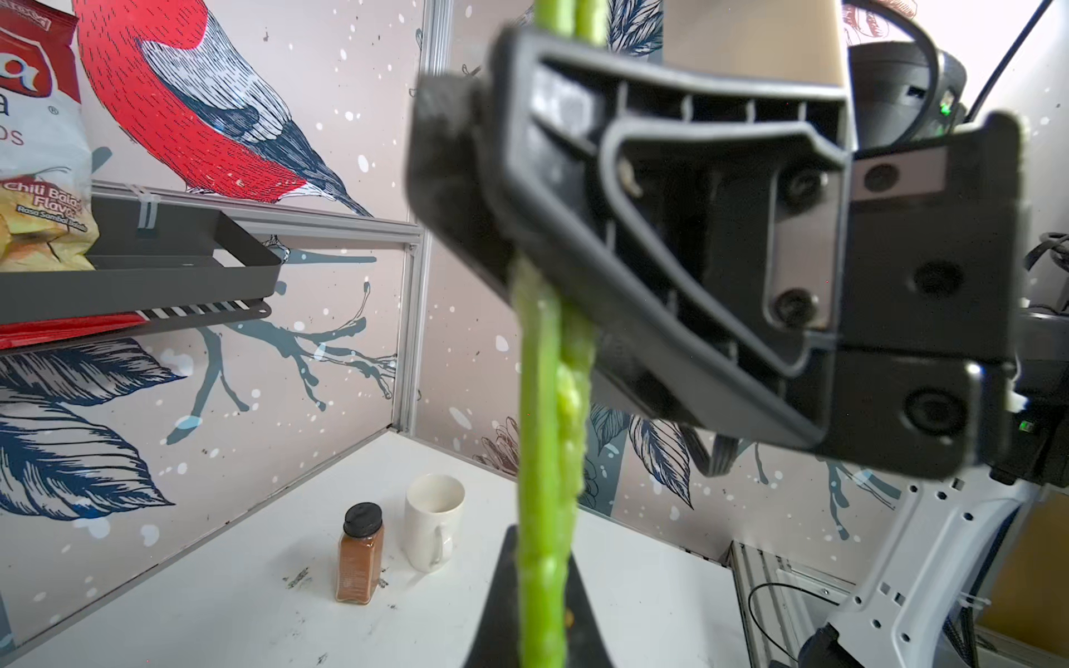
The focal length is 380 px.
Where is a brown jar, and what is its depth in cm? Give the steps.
Location: (362, 539)
Edge pixels: (339, 550), (381, 554)
Apparent size = sqrt((381 - 339)**2 + (554 - 550)**2) = 42 px
Actual size ~ 4.8 cm
Depth = focal length * actual size / apparent size = 380 * 4.8 / 42 = 43.4 cm
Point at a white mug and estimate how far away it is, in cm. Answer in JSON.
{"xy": [436, 492], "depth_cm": 55.8}
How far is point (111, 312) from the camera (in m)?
0.285
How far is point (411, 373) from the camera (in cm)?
88.0
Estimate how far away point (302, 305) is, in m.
0.620
